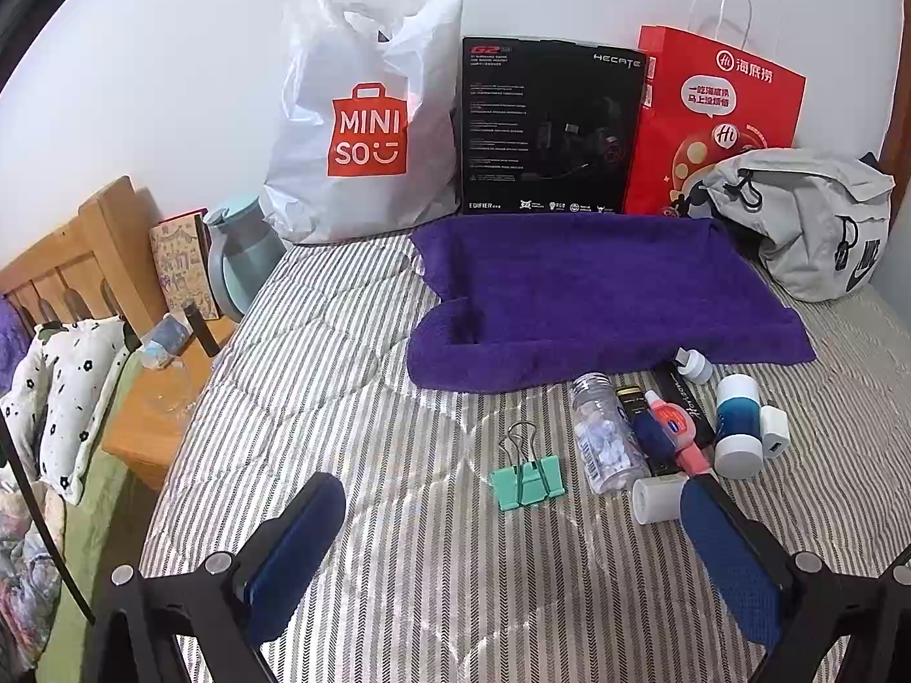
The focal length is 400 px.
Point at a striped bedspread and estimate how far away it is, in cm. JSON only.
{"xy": [452, 626], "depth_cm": 18.4}
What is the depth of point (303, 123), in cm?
34.2
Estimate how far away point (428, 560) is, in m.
0.210
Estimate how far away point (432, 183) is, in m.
0.436
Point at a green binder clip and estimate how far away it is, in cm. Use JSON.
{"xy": [532, 478], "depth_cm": 23.8}
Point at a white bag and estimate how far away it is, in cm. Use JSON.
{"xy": [362, 160], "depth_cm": 36.2}
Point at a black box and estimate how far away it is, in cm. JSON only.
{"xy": [550, 110], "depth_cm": 39.7}
